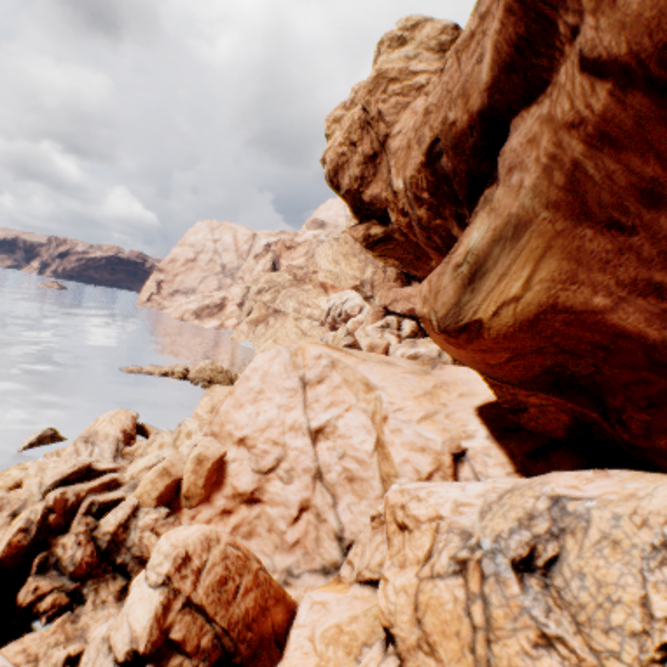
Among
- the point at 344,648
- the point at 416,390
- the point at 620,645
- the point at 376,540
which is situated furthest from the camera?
the point at 416,390

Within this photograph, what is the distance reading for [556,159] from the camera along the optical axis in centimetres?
965

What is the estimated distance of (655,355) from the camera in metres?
9.65

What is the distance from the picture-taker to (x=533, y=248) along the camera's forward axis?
1039 centimetres

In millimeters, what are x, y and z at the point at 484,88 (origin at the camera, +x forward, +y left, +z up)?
(11094, -2735, 4619)

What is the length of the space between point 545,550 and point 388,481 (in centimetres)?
635

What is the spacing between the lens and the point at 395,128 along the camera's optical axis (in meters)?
45.9

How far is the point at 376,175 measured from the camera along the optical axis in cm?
4819

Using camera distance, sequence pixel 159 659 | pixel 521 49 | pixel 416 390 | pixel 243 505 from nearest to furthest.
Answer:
pixel 521 49 < pixel 159 659 < pixel 416 390 < pixel 243 505

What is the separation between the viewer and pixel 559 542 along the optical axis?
1028cm

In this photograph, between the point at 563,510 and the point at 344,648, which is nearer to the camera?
the point at 563,510

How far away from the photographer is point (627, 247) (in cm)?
939

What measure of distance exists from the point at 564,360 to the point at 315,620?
876 cm

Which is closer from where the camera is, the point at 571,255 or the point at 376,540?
the point at 571,255

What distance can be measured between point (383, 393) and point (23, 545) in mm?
12607

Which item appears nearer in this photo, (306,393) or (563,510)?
(563,510)

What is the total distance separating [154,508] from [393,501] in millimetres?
9412

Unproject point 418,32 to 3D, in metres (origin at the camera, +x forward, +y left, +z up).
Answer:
(57.48, -7.90, 29.89)

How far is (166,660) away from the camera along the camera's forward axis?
12.2 m

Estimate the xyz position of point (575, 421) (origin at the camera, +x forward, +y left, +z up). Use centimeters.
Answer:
(1377, -538, -203)

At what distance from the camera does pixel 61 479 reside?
1839cm

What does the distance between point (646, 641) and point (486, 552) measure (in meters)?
2.61

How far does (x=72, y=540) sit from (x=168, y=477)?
3.72 meters
